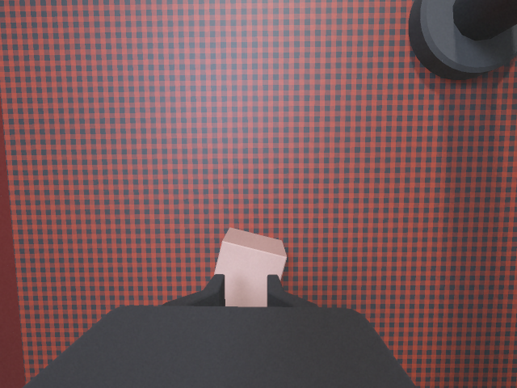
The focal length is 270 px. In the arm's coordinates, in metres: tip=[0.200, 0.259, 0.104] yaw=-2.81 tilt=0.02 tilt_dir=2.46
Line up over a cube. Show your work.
Cube: pixel (249, 267)
Where the gripper would land: (249, 267)
Gap right in the picture ~ 0.000 m
Gap up in the picture ~ 0.000 m
Picture right, in the arm's axes = (cos(yaw), sin(yaw)) = (cos(-2.81), sin(-2.81)) = (-0.946, -0.326)
Picture up, in the arm's axes = (-sin(yaw), cos(yaw)) = (0.326, -0.946)
Move = gap right * picture right + gap up * picture up = 0.000 * (-0.946, -0.326) + 0.000 * (0.326, -0.946) = (0.000, 0.000) m
Target = tip + move = (0.200, 0.259) + (0.000, 0.000) = (0.200, 0.259) m
Distance to move = sqrt(0.000**2 + 0.000**2) = 0.000 m
Already lined up (within 0.02 m)? 0.000 < 0.02, so yes
